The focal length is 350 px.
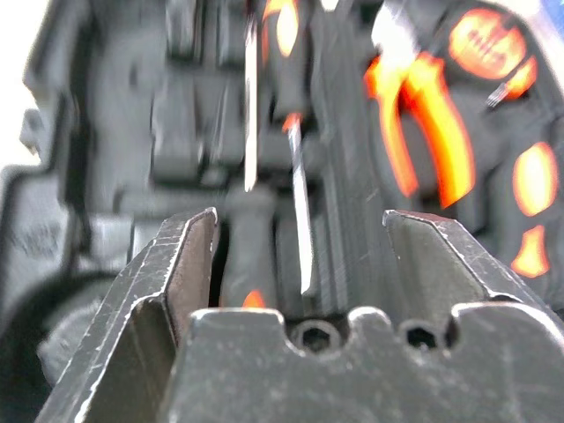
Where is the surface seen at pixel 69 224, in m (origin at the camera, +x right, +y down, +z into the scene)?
(-0.080, 0.006, 0.133)

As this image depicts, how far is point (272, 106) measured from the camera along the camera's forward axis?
17.6 cm

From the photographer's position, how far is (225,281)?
0.445 ft

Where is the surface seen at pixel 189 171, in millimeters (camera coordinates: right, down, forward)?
(-38, -16, 152)

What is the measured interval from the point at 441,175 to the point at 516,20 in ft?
0.424

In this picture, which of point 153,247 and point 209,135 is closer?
point 153,247

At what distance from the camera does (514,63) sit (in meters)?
0.209

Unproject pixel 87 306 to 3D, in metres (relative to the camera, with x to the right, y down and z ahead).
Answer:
(-0.070, 0.036, 0.128)

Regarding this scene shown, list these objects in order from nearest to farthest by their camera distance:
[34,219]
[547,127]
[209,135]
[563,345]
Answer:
1. [563,345]
2. [34,219]
3. [209,135]
4. [547,127]

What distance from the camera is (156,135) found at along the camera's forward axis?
0.152 m

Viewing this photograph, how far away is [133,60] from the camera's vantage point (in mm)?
177

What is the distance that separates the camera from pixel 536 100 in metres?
0.205

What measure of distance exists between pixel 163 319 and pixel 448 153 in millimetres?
161

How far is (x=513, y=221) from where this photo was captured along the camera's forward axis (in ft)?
0.547

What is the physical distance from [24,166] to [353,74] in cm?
15.6

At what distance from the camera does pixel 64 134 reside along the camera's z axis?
0.467 ft

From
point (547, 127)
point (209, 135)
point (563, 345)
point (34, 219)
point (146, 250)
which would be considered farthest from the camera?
point (547, 127)

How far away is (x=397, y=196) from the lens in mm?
160

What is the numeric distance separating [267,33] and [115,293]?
17.0 centimetres

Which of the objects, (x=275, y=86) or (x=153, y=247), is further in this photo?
(x=275, y=86)

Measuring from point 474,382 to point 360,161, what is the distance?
0.410 feet

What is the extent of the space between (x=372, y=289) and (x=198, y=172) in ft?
0.291

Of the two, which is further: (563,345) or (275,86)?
(275,86)
